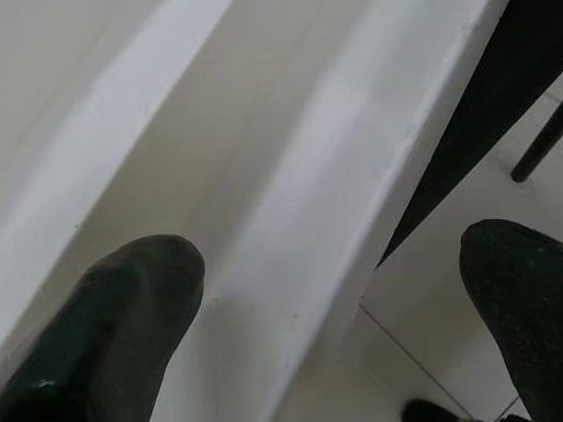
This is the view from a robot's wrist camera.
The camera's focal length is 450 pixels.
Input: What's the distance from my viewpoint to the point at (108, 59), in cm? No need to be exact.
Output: 17 centimeters
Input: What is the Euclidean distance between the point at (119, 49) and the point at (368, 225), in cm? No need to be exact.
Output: 12 centimeters
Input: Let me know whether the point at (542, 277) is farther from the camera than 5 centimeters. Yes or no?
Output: yes
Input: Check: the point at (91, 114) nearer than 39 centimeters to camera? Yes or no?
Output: yes
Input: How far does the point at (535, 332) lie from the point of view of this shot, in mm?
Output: 71 millimeters
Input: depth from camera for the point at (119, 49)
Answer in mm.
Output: 166 millimeters
